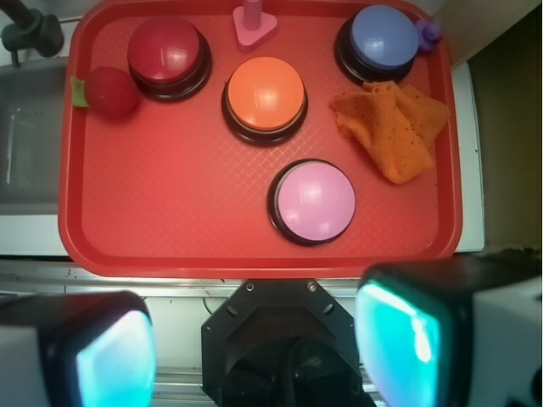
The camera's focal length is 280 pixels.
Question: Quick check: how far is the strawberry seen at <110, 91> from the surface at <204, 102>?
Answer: 0.089 m.

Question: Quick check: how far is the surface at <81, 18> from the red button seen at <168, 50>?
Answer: 0.149 m.

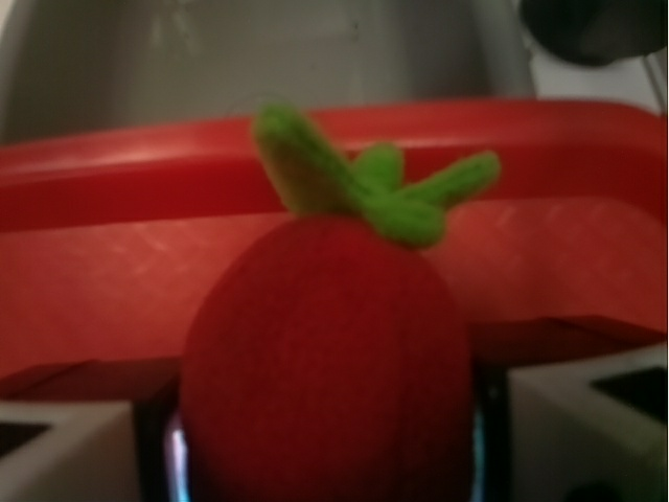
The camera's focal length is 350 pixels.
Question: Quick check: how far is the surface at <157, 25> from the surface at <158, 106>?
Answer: 0.047 m.

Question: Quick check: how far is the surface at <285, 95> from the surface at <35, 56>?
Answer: 0.102 m.

